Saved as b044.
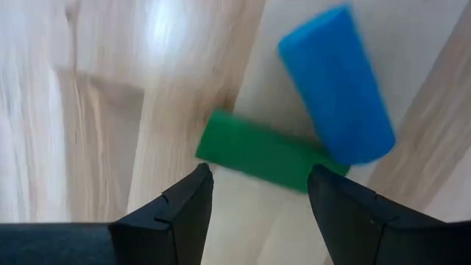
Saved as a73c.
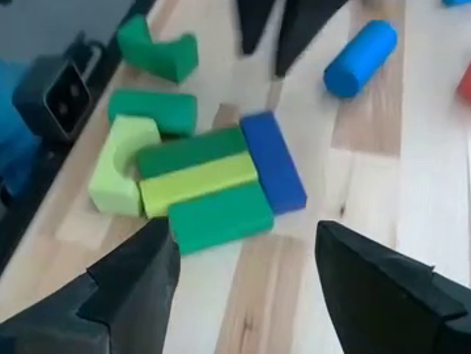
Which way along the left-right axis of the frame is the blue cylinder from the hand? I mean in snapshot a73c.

right

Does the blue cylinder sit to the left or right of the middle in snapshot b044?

right

